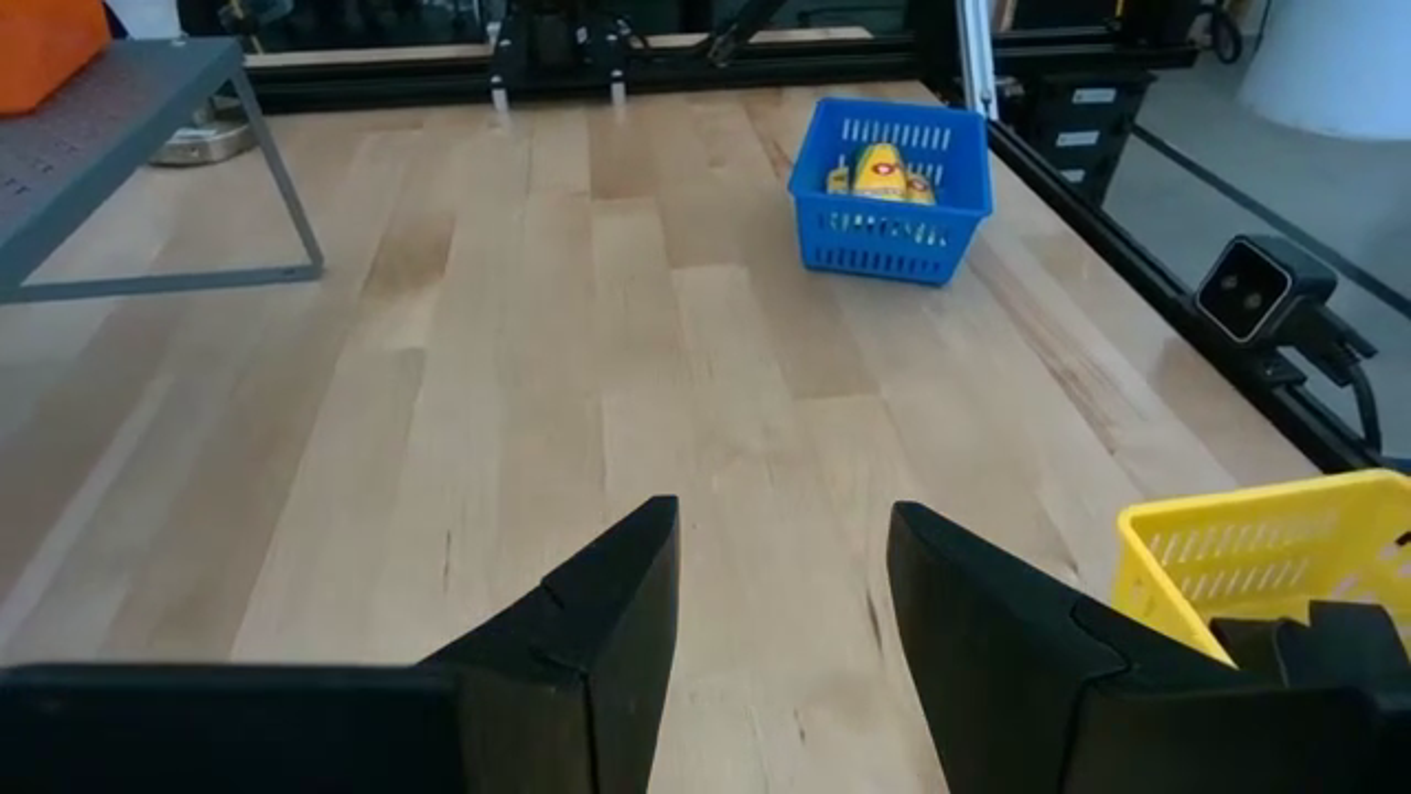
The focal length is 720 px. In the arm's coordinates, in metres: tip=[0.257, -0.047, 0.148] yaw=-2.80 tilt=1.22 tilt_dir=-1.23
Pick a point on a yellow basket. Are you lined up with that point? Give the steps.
Yellow basket: at (1251, 552)
Spot straight below the gripper: below the picture
Offset right in the picture ~ 0.184 m
Offset up in the picture ~ 0.090 m
Picture right, in the arm's axes = (cos(yaw), sin(yaw)) = (cos(-2.80), sin(-2.80)) = (-0.942, -0.335)
Picture up, in the arm's axes = (-sin(yaw), cos(yaw)) = (0.335, -0.942)
Move = offset right * picture right + offset up * picture up = 0.184 * (-0.942, -0.335) + 0.090 * (0.335, -0.942) = (-0.143, -0.146) m
Goal = tip + move = (0.257, -0.047) + (-0.143, -0.146) = (0.114, -0.193) m
Length of the move = sqrt((-0.143)**2 + (-0.146)**2) = 0.204 m
Lined up (within 0.02 m)? 0.204 >= 0.02, so no
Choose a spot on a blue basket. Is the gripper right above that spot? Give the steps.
Blue basket: at (865, 234)
Spot straight below the gripper: below the picture
Offset right in the picture ~ 0.075 m
Offset up in the picture ~ 0.304 m
Picture right, in the arm's axes = (cos(yaw), sin(yaw)) = (cos(-2.80), sin(-2.80)) = (-0.942, -0.335)
Picture up, in the arm's axes = (-sin(yaw), cos(yaw)) = (0.335, -0.942)
Move = offset right * picture right + offset up * picture up = 0.075 * (-0.942, -0.335) + 0.304 * (0.335, -0.942) = (0.031, -0.311) m
Goal = tip + move = (0.257, -0.047) + (0.031, -0.311) = (0.288, -0.358) m
Length of the move = sqrt(0.031**2 + (-0.311)**2) = 0.313 m
Lined up (within 0.02 m)? 0.313 >= 0.02, so no
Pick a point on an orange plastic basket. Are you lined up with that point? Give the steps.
Orange plastic basket: at (71, 45)
Spot straight below the gripper: below the picture
Offset right in the picture ~ -0.296 m
Offset up in the picture ~ 0.269 m
Picture right, in the arm's axes = (cos(yaw), sin(yaw)) = (cos(-2.80), sin(-2.80)) = (-0.942, -0.335)
Picture up, in the arm's axes = (-sin(yaw), cos(yaw)) = (0.335, -0.942)
Move = offset right * picture right + offset up * picture up = -0.296 * (-0.942, -0.335) + 0.269 * (0.335, -0.942) = (0.369, -0.154) m
Goal = tip + move = (0.257, -0.047) + (0.369, -0.154) = (0.626, -0.201) m
Length of the move = sqrt(0.369**2 + (-0.154)**2) = 0.400 m
Lined up (within 0.02 m)? 0.400 >= 0.02, so no
